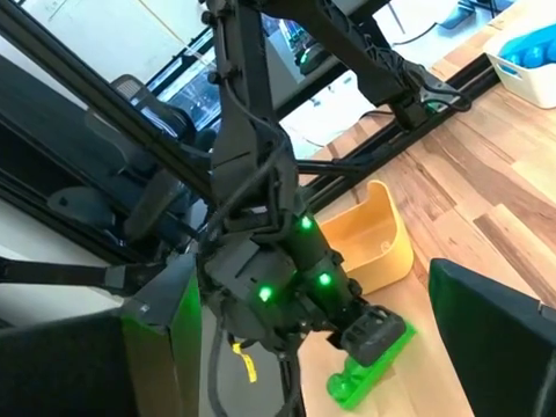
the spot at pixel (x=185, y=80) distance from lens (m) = 3.17
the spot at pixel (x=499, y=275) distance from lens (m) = 0.42
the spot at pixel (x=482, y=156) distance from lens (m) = 0.54
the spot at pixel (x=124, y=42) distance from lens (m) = 2.97
